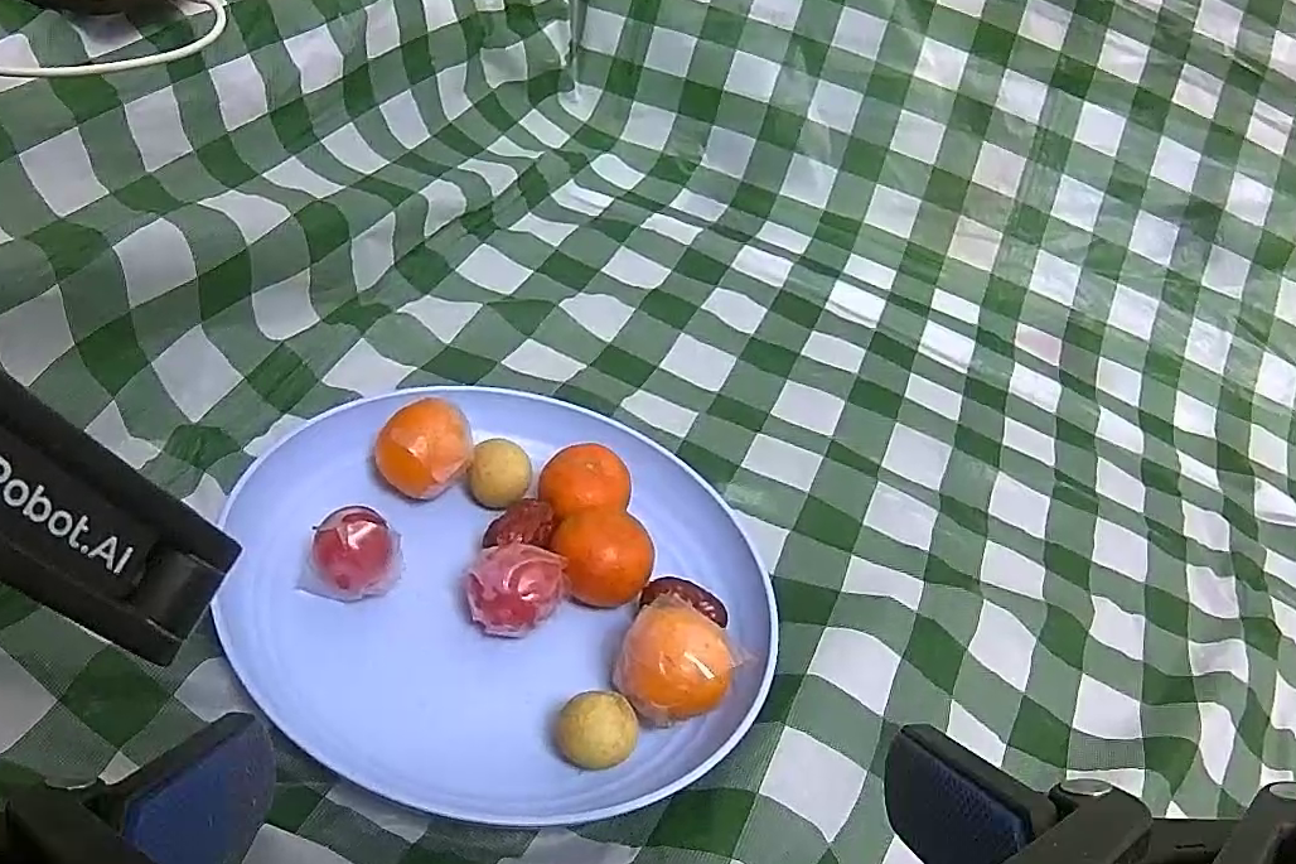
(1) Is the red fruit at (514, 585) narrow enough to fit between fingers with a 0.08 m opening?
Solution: yes
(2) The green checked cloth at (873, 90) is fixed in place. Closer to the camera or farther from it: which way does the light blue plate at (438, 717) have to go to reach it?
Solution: farther
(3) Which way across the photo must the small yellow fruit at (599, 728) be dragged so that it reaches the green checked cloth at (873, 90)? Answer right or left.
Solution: right
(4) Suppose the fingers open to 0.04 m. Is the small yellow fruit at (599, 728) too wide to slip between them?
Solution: no
